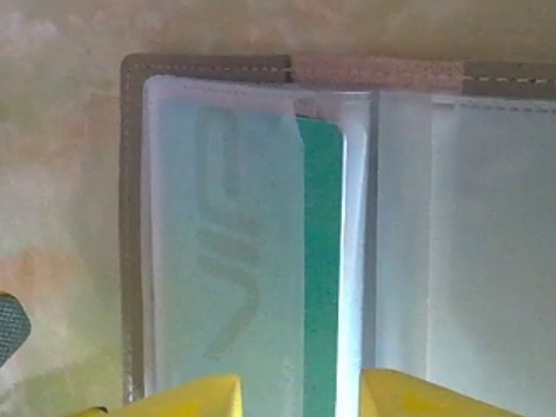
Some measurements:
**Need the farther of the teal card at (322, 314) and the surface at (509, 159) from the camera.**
the teal card at (322, 314)

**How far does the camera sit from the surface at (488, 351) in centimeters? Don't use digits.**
eleven centimetres

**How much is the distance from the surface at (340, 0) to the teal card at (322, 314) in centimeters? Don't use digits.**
six centimetres

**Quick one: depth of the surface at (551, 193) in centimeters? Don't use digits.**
ten centimetres

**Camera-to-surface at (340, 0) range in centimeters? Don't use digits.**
thirteen centimetres

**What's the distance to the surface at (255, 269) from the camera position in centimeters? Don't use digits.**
fourteen centimetres

